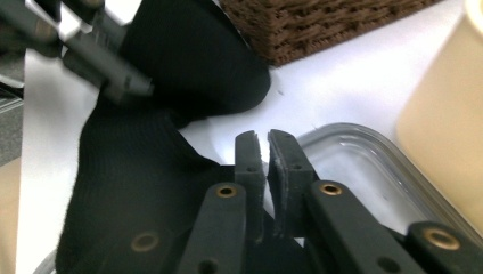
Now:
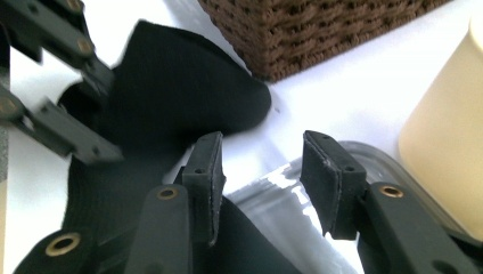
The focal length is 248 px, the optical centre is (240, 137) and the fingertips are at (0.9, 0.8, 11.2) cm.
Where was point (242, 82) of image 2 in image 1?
[246, 61]
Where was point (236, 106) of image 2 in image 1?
[239, 87]
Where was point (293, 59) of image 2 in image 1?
[298, 44]
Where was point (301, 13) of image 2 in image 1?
out of view
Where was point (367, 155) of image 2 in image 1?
[366, 137]
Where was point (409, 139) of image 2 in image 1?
[406, 123]
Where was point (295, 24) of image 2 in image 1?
[301, 8]
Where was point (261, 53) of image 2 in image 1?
[267, 35]
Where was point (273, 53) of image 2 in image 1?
[279, 36]
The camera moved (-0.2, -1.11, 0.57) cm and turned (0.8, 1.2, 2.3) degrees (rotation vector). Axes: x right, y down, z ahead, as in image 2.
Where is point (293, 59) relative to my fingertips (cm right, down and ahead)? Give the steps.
Match in image 1: (298, 44)
Lens distortion: small
Without the rotation = (298, 44) rotated by (-0.8, -1.2, -2.3) degrees = (289, 46)
Disparity in y = 46 - 59 = -13 px
Pixels from centre = 46 - 137 = -91 px
Depth = (focal length · move down - pixels from centre · move ahead) / disparity = (248 · (-1.11) - (-91) · 0.57) / (-13) = (-275.28 - (-51.87)) / (-13) = -223.41 / (-13) = 17.2 cm
Right of the camera = (x - centre x) · depth / focal length = (293 - 240) · 17.2 / 248 = 3.7 cm
Down from the camera = (y - centre y) · depth / focal length = (59 - 137) · 17.2 / 248 = -5.4 cm
From the fingertips = (right, down, depth) - fingertips = (3.7, -5.4, 17.2) - (0.9, 0.8, 11.2) = (2.8, -6.2, 6.0) cm
Between the fingers? no
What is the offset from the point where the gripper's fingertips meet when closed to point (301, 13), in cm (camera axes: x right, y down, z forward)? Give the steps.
Match in image 1: out of view, so can't triangulate
Depth by eye ≈ 14.2 cm
Right of the camera = (x - centre x) · depth / focal length = (301 - 240) · 14.2 / 248 = 3.5 cm
Down from the camera = (y - centre y) · depth / focal length = (13 - 137) · 14.2 / 248 = -7.1 cm
From the fingertips = (right, down, depth) - fingertips = (3.5, -7.1, 14.2) - (0.9, 0.8, 11.2) = (2.6, -7.9, 3.0) cm
Between the fingers? no
